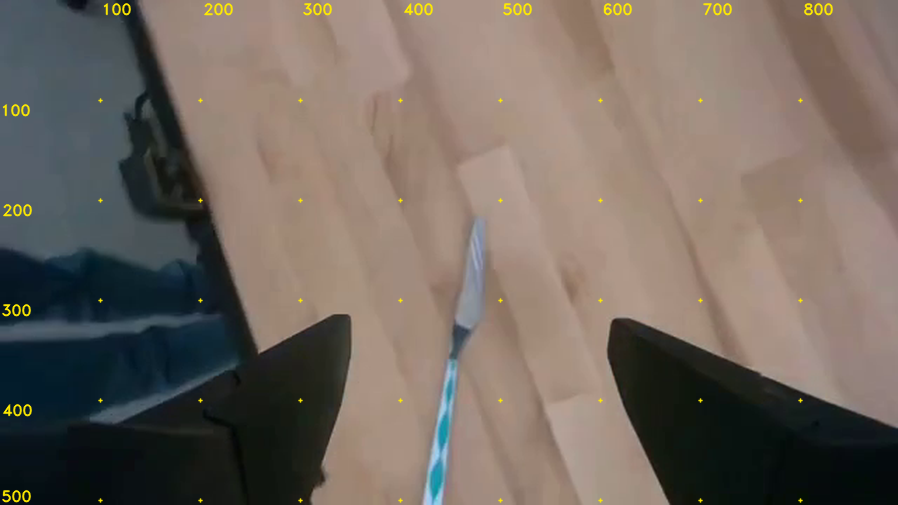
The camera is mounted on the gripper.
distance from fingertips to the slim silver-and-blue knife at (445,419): 0.246 metres
